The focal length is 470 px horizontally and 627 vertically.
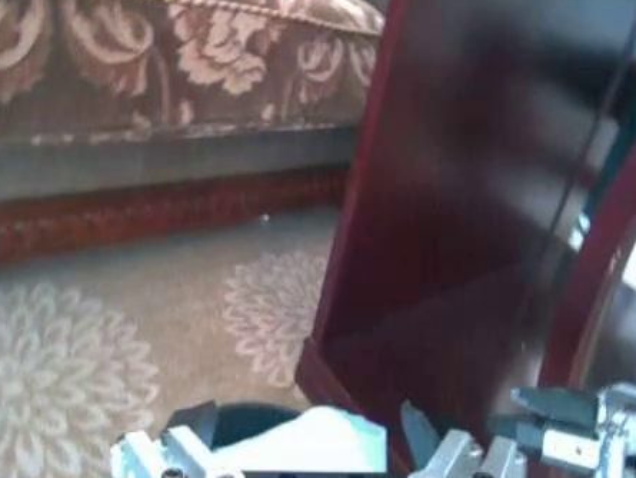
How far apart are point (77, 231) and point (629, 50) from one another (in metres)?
1.42

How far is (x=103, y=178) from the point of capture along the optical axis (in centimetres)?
83.9

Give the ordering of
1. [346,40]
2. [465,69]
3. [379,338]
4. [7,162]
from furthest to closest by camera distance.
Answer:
[346,40] > [379,338] > [465,69] > [7,162]

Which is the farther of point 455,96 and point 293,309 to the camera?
point 293,309

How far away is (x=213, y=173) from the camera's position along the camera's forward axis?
39.93 inches

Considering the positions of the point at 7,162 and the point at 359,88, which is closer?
the point at 7,162

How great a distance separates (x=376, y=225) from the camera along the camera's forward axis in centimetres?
81.5

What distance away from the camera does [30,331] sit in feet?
2.56

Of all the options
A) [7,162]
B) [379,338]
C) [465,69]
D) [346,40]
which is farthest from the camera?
[346,40]

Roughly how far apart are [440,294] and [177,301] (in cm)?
59.7

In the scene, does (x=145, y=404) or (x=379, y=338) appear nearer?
(x=145, y=404)

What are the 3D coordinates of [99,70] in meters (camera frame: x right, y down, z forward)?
(-0.331, -0.191, 0.693)

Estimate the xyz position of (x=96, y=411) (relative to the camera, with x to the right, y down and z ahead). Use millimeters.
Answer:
(-351, 204, 707)

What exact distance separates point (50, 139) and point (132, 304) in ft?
1.03

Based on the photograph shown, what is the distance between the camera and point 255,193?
1097 millimetres

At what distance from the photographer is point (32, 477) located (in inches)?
23.59

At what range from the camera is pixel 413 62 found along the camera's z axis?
2.355 feet

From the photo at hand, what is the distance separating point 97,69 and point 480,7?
0.61 metres

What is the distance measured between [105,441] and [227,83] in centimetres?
50.1

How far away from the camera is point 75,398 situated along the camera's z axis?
0.71 metres

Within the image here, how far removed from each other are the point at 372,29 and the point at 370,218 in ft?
1.55

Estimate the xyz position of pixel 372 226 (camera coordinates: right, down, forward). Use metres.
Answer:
(0.092, -0.015, 0.807)

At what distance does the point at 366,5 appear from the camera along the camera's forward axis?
1.17 meters
